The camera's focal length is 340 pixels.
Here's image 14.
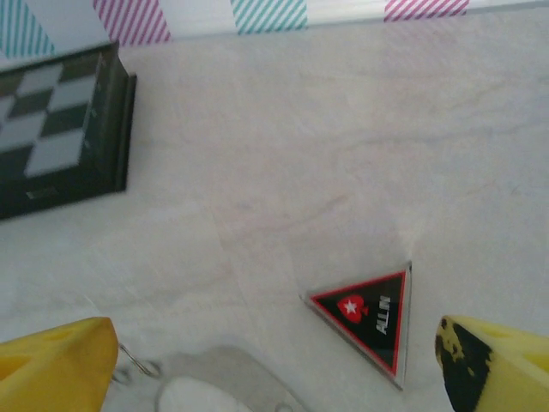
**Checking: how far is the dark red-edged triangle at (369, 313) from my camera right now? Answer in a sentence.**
The dark red-edged triangle at (369, 313) appears at a camera distance of 0.186m.

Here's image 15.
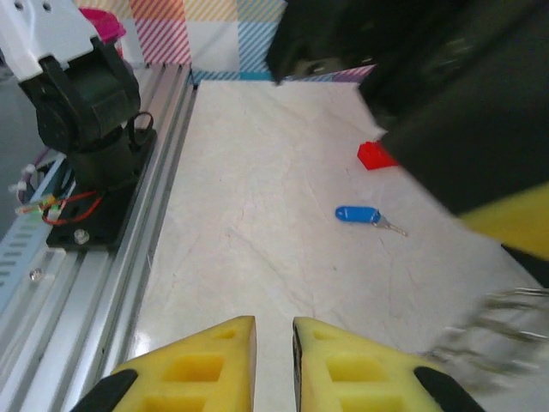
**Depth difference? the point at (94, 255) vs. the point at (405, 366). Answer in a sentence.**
The camera's distance to the point at (94, 255) is greater than its distance to the point at (405, 366) by 0.263m.

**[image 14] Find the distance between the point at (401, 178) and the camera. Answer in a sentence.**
The range from the camera to the point at (401, 178) is 0.245m.

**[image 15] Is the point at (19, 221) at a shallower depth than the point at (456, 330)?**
no

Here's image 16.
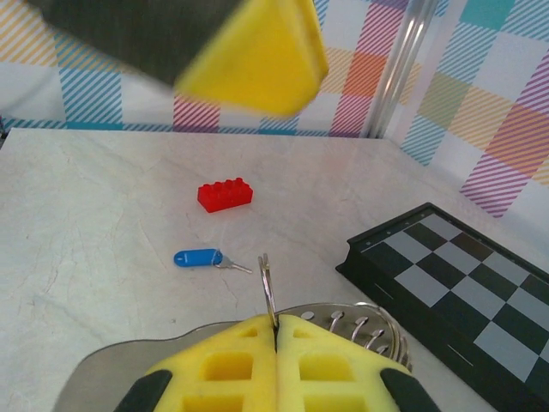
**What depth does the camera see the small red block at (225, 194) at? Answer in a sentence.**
The small red block at (225, 194) appears at a camera distance of 0.418m.

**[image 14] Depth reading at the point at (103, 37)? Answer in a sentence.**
Relative to the camera, the point at (103, 37) sits at a depth of 0.445m.

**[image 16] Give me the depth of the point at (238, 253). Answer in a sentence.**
Along the camera's viewing axis, the point at (238, 253) is 0.365m out.

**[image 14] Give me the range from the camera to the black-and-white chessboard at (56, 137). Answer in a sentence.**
The camera sees the black-and-white chessboard at (56, 137) at a depth of 0.272m.

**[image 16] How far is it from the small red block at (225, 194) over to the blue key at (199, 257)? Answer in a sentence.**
The small red block at (225, 194) and the blue key at (199, 257) sit about 0.106m from each other.

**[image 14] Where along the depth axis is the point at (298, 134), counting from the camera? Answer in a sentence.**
The distance between the lens and the point at (298, 134) is 0.289m.

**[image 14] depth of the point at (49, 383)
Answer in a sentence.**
The point at (49, 383) is at a depth of 0.068m.

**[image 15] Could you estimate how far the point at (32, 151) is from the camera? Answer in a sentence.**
The range from the camera to the point at (32, 151) is 0.432m.

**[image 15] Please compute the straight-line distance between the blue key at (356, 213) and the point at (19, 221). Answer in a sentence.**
The Euclidean distance from the blue key at (356, 213) to the point at (19, 221) measures 0.358m.

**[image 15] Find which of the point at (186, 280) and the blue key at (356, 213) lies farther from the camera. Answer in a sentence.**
Checking the point at (186, 280) against the blue key at (356, 213), the farther from the camera turns out to be the blue key at (356, 213).

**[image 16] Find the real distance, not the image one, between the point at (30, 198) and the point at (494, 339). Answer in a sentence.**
Going straight from the point at (30, 198) to the point at (494, 339) covers 0.478m.

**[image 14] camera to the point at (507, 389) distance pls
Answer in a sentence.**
The point at (507, 389) has a depth from the camera of 0.067m.

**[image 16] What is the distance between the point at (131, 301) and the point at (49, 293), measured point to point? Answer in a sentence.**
The vector from the point at (131, 301) to the point at (49, 293) has a length of 0.066m.

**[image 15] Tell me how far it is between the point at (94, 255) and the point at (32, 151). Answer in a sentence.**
The vector from the point at (94, 255) to the point at (32, 151) has a length of 0.210m.

